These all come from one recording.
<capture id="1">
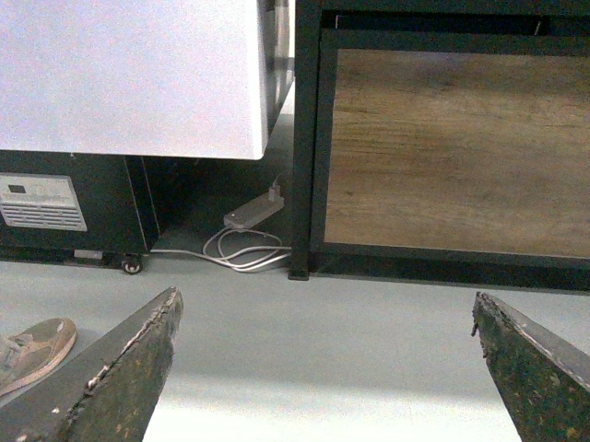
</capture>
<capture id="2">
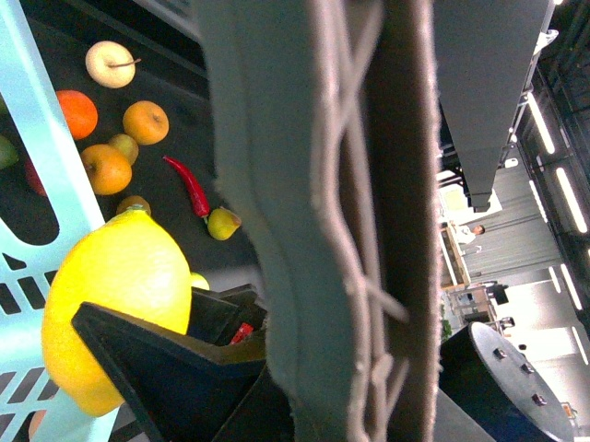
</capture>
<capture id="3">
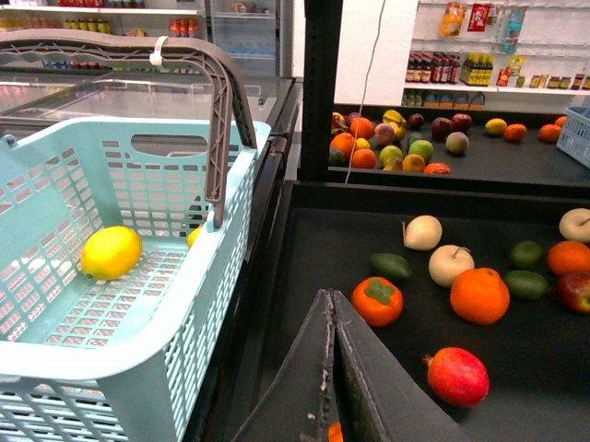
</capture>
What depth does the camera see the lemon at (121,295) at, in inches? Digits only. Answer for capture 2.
5.6

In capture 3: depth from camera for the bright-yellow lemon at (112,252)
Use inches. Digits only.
18.3

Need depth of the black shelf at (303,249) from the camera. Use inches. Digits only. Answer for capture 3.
32.6

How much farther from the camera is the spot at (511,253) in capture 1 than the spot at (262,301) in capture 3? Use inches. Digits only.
9.2

